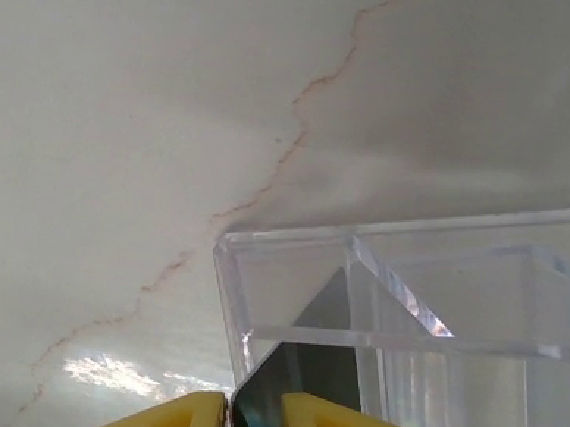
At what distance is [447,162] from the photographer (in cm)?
12.6

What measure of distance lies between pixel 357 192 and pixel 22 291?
9.6cm

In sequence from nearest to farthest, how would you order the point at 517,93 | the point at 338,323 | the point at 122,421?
the point at 122,421, the point at 517,93, the point at 338,323

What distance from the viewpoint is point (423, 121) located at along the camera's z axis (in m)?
0.124

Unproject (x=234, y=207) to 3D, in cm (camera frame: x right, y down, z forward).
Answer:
(-1.2, -0.1, 13.7)

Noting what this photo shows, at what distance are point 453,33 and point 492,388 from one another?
3.24 inches

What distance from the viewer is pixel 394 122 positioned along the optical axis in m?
0.125

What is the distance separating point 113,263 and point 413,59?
8.8cm

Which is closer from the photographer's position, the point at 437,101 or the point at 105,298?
the point at 437,101

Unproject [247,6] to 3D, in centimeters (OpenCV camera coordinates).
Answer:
(-0.8, -4.5, 12.4)

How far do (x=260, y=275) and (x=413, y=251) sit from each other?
3.7 cm

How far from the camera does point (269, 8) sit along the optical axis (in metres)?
0.123

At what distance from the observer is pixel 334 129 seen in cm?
12.8

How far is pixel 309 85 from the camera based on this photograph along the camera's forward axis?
0.414 ft

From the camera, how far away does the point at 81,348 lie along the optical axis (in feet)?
0.517

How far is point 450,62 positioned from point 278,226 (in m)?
0.052

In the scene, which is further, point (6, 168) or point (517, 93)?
point (6, 168)

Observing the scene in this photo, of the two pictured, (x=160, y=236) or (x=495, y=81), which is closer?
(x=495, y=81)

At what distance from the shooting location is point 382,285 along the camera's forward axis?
137mm

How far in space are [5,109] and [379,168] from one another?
0.093 meters

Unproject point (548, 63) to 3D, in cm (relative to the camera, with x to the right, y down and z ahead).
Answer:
(5.2, -3.0, 11.7)

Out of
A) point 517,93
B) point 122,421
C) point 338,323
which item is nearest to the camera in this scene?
point 122,421

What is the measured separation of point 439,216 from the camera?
0.129 metres
